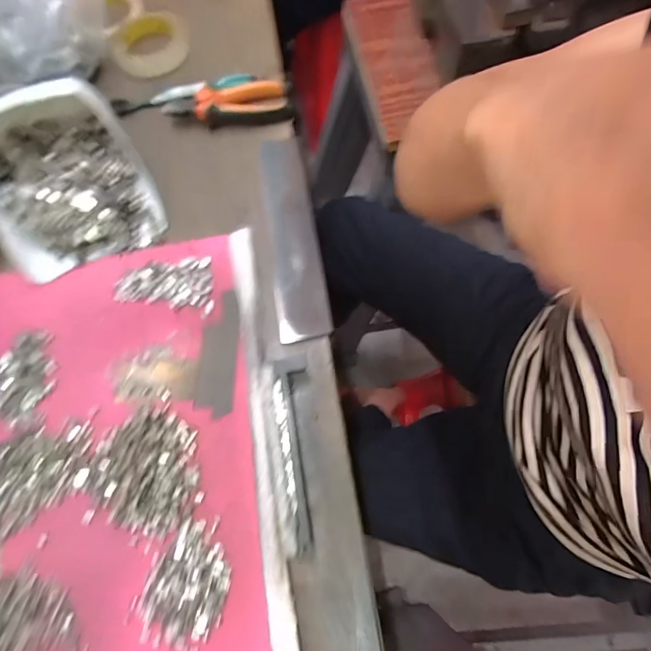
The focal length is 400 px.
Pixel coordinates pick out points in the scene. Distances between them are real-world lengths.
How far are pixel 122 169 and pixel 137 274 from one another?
129 millimetres

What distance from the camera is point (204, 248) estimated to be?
40.7 cm

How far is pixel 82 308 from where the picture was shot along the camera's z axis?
393 millimetres

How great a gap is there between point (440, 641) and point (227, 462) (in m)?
0.657

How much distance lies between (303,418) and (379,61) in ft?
1.682

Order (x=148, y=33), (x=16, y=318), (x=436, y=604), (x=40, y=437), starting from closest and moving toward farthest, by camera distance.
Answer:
1. (x=40, y=437)
2. (x=16, y=318)
3. (x=148, y=33)
4. (x=436, y=604)

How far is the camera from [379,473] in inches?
21.02

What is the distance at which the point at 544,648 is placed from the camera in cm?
70.3

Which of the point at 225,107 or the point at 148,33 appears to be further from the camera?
the point at 148,33

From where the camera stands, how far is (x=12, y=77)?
0.468m

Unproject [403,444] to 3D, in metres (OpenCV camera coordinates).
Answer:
(0.106, 0.162, 0.540)

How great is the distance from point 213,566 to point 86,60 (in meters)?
0.592

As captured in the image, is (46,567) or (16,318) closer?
(46,567)

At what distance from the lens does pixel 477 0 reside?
0.504 metres

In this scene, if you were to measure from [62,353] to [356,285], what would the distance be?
372mm

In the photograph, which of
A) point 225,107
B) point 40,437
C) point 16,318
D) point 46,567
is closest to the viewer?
point 46,567

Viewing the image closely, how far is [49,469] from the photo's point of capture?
13.12 inches

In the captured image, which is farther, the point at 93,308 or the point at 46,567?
the point at 93,308

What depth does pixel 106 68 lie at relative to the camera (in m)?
0.528

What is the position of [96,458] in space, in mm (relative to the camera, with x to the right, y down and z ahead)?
(-191, 111, 332)

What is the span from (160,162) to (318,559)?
0.471 metres

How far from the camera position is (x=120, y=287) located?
0.395 metres

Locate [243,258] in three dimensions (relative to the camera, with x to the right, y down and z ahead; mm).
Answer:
(-83, -68, 403)
